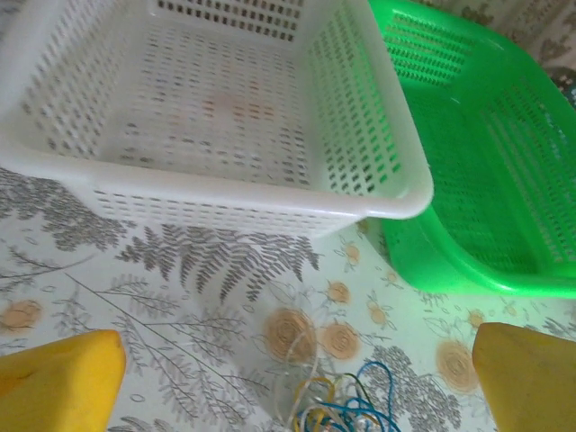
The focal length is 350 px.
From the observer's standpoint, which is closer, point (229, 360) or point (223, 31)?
point (229, 360)

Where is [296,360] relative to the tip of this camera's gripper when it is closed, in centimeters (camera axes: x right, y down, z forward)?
(0.2, 7.0, 15.9)

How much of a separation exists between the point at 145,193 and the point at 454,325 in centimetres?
28.1

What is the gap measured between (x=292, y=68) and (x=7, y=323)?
374mm

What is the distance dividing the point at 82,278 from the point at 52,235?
40 mm

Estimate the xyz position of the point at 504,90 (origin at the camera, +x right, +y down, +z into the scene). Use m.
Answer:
(0.284, -0.168, 0.462)

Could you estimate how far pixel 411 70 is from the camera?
48.1cm

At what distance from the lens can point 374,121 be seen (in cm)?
29.6

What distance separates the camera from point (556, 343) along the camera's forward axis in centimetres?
7.7

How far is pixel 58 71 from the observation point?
0.761 ft

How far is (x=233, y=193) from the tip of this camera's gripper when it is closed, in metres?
0.105

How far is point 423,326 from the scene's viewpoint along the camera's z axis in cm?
30.1

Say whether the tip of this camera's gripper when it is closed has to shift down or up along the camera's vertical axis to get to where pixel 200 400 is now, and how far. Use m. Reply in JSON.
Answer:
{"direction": "down", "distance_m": 0.083}

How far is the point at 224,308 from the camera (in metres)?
0.257

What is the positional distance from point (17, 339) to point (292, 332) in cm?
17.5

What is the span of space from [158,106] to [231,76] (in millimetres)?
97

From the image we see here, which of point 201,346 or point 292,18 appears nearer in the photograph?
point 201,346

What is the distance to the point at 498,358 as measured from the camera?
8.4 centimetres

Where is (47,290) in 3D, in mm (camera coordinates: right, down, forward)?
(-160, 48, 227)

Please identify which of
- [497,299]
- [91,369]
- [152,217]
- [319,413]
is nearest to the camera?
[91,369]

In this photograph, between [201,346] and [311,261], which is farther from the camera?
[311,261]

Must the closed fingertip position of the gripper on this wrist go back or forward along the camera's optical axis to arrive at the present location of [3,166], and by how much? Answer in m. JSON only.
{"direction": "forward", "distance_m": 0.065}

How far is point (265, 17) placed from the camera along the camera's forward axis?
410mm

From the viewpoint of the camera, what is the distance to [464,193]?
0.409m

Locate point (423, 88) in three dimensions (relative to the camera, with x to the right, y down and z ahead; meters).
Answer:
(0.190, -0.183, 0.499)

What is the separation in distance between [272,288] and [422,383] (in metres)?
0.139

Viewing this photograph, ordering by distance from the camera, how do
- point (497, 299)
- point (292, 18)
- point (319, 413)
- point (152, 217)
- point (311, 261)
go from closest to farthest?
point (319, 413)
point (152, 217)
point (311, 261)
point (497, 299)
point (292, 18)
